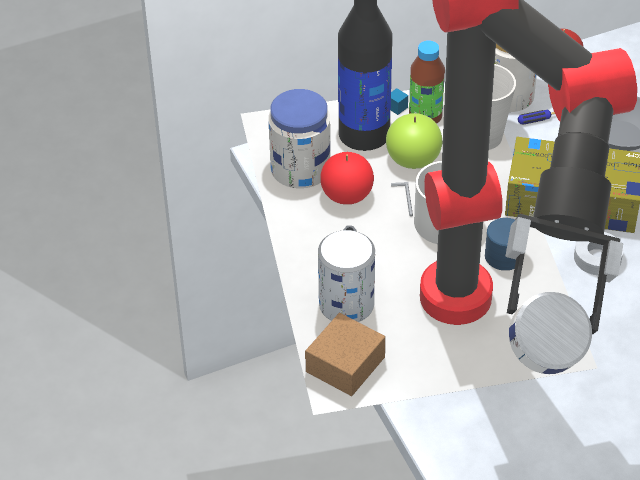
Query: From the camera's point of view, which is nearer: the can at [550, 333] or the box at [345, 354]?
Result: can
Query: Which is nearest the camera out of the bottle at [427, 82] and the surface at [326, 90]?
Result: bottle at [427, 82]
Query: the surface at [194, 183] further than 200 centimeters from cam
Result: Yes.
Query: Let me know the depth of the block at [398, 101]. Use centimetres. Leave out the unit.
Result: 244
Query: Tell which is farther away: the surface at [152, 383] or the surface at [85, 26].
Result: surface at [85, 26]
